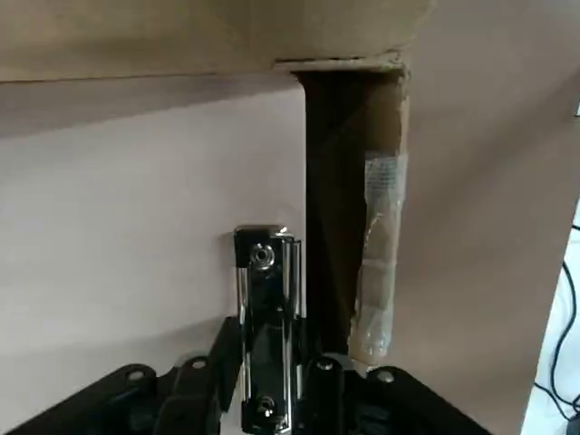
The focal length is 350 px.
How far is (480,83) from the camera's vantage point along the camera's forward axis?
34.0 centimetres

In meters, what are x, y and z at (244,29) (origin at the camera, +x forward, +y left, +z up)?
(0.113, 0.015, 0.063)

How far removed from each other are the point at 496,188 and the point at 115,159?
1.288ft

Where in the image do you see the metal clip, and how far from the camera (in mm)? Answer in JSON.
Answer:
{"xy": [263, 294], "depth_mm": 142}

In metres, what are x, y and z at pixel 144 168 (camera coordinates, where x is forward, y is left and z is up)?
(0.155, 0.065, 0.024)

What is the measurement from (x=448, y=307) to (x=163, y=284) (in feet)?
1.341

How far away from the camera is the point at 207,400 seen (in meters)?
0.089

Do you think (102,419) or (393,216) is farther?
(393,216)

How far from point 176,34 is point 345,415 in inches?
4.94

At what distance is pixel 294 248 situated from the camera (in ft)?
0.468

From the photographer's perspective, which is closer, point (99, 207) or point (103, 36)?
point (103, 36)

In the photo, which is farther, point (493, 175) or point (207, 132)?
point (493, 175)

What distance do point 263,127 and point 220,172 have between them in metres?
0.027

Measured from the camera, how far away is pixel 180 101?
0.146 m

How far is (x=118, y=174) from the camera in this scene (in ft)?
0.511

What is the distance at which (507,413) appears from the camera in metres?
0.600

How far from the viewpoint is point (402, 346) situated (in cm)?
47.4

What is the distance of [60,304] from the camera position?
0.168 meters
